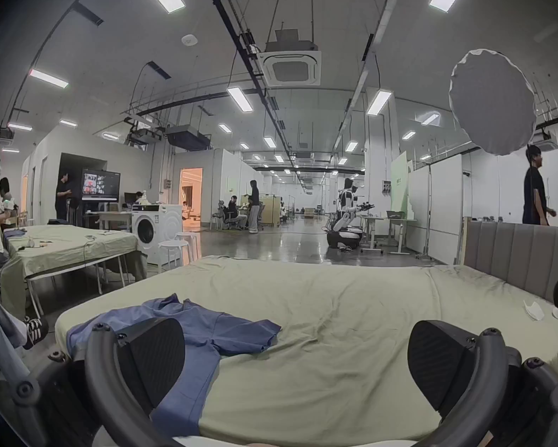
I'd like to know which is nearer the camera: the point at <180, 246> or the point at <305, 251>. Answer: The point at <180, 246>
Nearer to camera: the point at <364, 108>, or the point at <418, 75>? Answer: The point at <418, 75>
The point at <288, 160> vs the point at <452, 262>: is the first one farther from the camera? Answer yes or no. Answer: Yes
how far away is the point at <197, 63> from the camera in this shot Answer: Approx. 4.50 m
